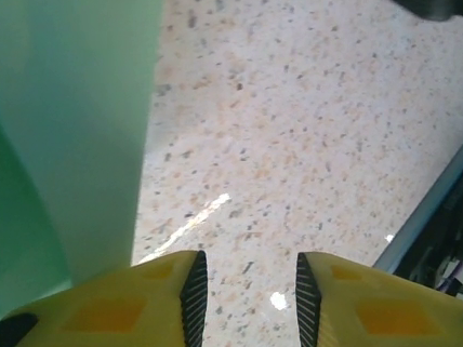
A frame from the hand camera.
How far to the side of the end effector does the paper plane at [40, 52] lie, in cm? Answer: left 4.1 cm
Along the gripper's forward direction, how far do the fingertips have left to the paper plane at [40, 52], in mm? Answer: 9 mm
